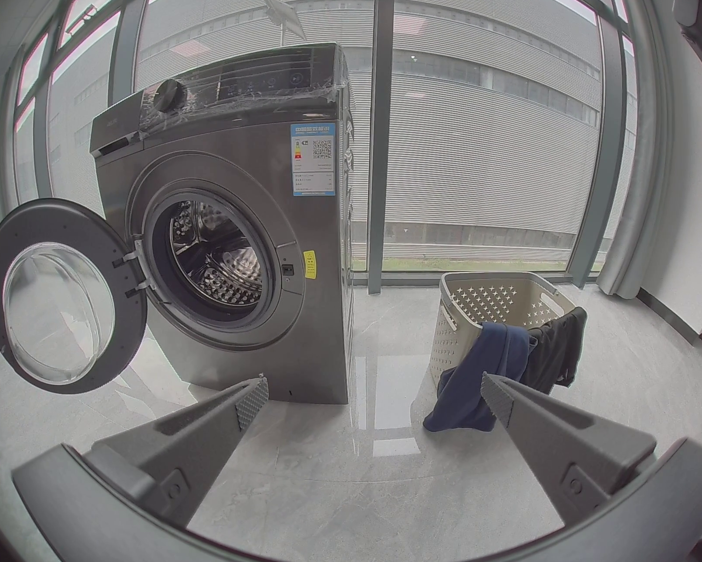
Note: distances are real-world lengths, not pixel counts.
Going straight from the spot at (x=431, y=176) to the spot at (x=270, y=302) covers 99.1cm.
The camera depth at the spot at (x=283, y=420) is 60.7cm.
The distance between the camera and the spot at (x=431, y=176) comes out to 102.8cm.
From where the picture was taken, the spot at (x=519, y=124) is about 83.5cm away.
